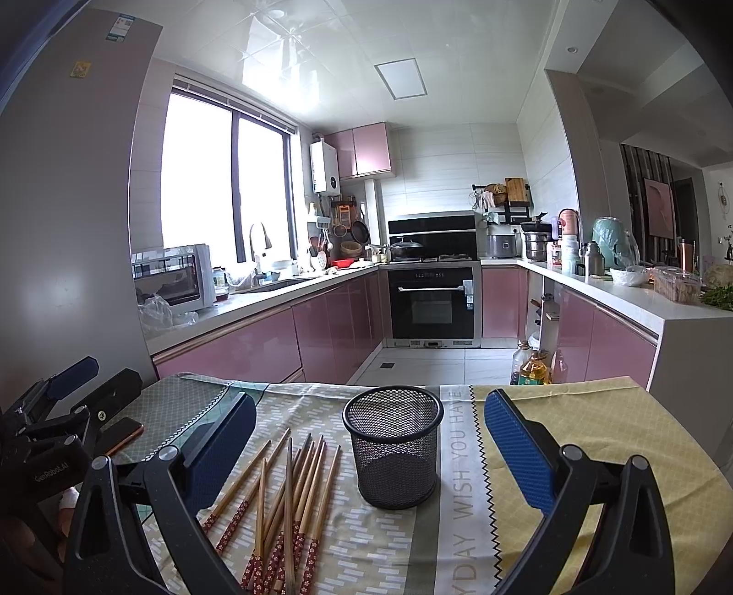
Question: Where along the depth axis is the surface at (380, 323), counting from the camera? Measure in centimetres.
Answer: Roughly 263.1 centimetres.

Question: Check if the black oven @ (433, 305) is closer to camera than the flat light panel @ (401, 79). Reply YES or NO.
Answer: NO.

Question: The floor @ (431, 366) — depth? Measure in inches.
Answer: Roughly 86.6 inches.

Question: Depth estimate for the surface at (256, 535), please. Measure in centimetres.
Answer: Roughly 18.9 centimetres.

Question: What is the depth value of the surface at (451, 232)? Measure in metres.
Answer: Roughly 2.616 metres.

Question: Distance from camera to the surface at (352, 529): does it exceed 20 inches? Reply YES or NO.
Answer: NO.

